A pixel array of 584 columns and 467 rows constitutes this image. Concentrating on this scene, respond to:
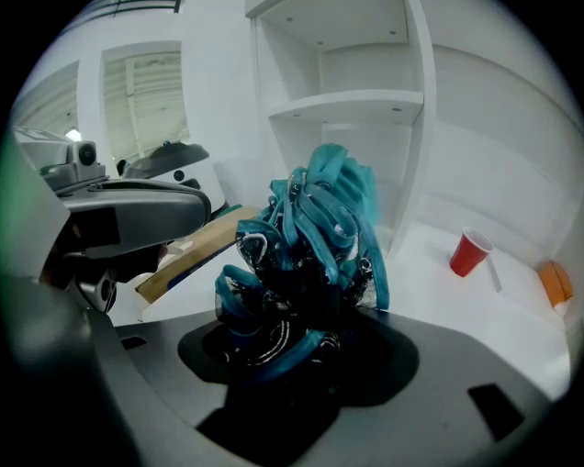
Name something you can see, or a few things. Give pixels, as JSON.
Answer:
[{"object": "umbrella", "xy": [310, 261]}]

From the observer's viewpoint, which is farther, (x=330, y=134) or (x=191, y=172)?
(x=191, y=172)

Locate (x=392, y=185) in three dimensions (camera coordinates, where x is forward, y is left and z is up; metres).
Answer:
(0.352, -0.301, 0.145)

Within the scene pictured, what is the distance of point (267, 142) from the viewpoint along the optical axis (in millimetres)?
269

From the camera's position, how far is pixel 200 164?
642 mm

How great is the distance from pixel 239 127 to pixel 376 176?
2.398 feet

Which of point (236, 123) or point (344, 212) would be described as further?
point (236, 123)

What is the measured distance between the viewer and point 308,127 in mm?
340

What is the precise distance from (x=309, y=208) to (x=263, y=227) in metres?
0.034

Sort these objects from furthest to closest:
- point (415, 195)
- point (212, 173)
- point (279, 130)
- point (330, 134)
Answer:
point (212, 173) > point (330, 134) > point (279, 130) > point (415, 195)

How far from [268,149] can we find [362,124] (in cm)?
29.3

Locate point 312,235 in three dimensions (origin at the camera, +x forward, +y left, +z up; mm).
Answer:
(84, -13, -1)

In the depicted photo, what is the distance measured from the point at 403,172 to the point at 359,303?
16.61 inches

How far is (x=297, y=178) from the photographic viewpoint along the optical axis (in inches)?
3.89

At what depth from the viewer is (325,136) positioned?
0.403 metres

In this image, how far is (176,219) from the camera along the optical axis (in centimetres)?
6.5

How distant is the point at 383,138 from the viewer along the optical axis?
30.5 centimetres

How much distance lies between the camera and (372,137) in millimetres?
323
